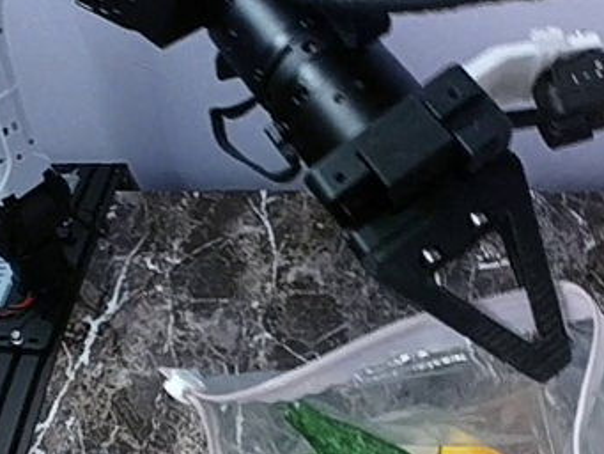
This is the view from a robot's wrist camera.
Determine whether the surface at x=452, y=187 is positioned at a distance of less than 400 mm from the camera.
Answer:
yep
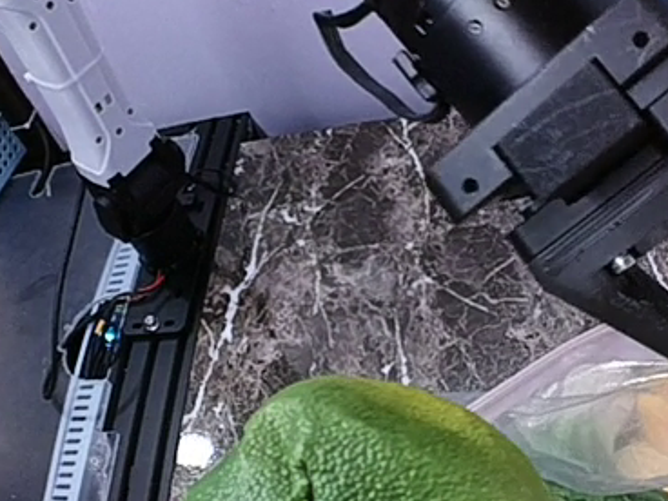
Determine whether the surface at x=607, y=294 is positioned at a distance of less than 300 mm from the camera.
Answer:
yep
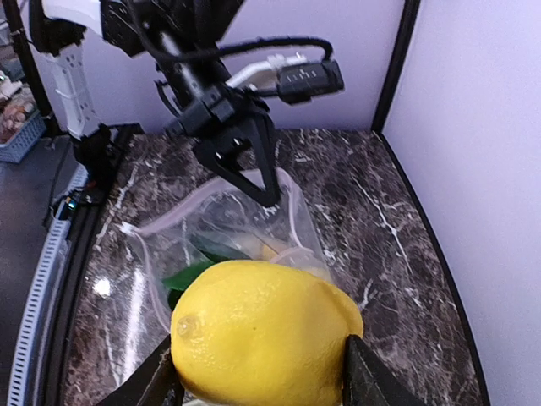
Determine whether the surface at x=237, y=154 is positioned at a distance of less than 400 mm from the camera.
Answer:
yep
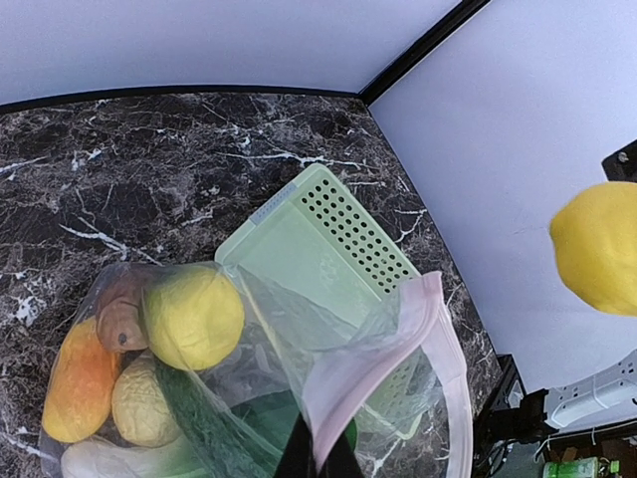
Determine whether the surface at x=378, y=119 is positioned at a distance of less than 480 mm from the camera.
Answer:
nope
